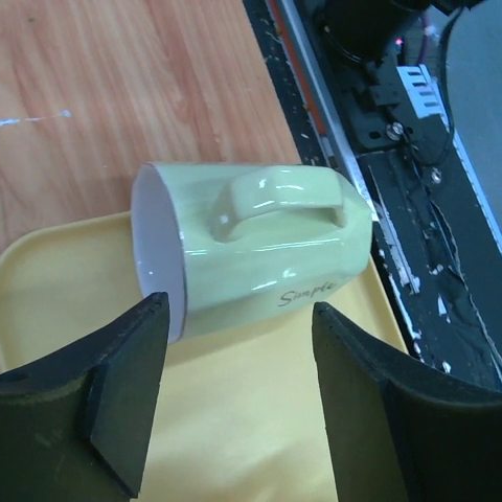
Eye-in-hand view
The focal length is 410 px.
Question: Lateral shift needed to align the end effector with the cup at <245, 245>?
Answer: 2 mm to the right

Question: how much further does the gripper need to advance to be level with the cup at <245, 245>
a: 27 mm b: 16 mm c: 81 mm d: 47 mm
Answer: a

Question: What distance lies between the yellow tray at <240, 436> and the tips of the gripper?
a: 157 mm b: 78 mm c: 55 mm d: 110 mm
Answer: d

